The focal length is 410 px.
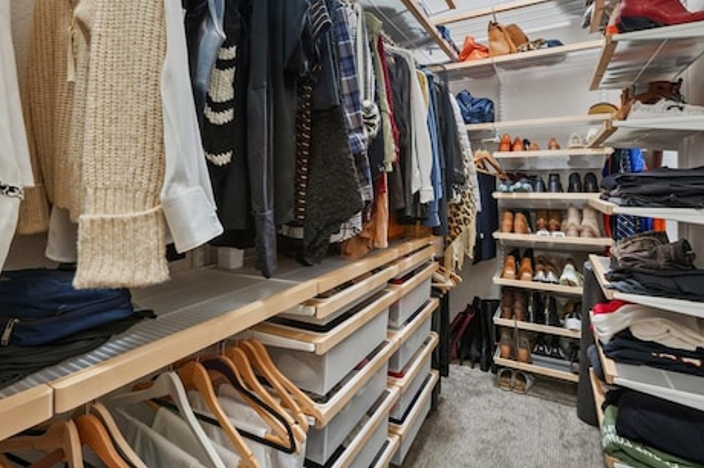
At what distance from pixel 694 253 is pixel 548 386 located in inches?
51.9

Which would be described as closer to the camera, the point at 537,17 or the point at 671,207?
the point at 671,207

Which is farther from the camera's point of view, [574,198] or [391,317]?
[574,198]

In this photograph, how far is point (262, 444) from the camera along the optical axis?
0.85m

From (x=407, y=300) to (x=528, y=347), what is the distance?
137 cm

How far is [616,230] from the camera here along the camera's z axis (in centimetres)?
218

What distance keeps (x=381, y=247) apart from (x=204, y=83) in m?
0.83

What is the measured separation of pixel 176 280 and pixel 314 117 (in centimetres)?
54

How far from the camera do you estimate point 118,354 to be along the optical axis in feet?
1.93

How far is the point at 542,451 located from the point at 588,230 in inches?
48.2

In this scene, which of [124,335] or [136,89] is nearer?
[136,89]

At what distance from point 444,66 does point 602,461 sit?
215 centimetres

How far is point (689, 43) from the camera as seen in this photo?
1.26 metres

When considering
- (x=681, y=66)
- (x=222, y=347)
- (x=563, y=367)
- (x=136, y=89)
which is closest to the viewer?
(x=136, y=89)

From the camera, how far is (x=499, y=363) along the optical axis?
2.62 metres

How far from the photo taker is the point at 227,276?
1.07m

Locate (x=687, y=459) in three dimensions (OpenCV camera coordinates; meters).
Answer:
(0.90, 0.60, 1.26)

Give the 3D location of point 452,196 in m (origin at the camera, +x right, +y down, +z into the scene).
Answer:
(0.46, -0.18, 1.94)

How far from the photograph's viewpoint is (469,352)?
9.56ft

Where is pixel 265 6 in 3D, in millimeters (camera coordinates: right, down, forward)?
(-168, -438, 735)

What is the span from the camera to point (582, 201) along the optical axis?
2.68m

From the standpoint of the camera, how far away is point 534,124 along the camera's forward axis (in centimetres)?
247

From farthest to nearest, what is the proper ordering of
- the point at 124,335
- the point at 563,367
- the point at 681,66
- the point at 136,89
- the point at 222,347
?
1. the point at 563,367
2. the point at 681,66
3. the point at 222,347
4. the point at 124,335
5. the point at 136,89
